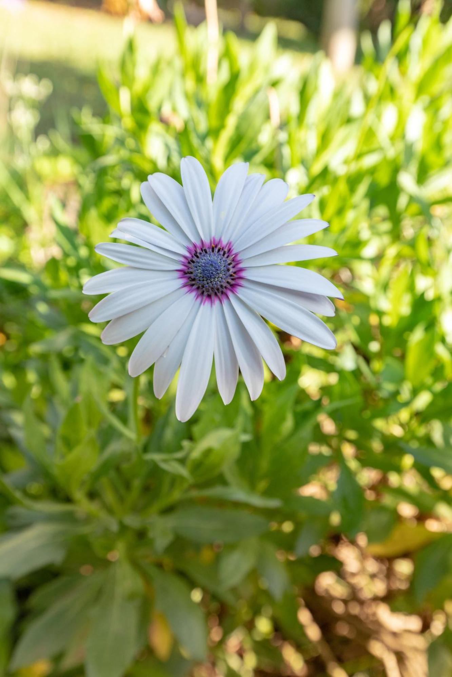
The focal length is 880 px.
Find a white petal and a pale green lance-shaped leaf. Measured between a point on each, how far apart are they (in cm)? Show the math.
White petal: pixel (196, 363), depth ≈ 21.6 cm
Pale green lance-shaped leaf: pixel (216, 524), depth ≈ 36.5 cm
Offset in the image plane ≈ 7.1 cm
Depth offset = 36.5 − 21.6 = 14.9 cm
Distance = √(offset in the image plane² + depth offset²) = √(7.1² + 14.9²) = 16.5 cm
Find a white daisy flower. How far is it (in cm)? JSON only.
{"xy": [212, 283], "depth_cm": 22.3}
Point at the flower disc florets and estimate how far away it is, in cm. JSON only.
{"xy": [212, 270], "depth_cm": 22.2}
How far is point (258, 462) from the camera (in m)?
0.365
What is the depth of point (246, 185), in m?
0.237
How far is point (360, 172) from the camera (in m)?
0.434
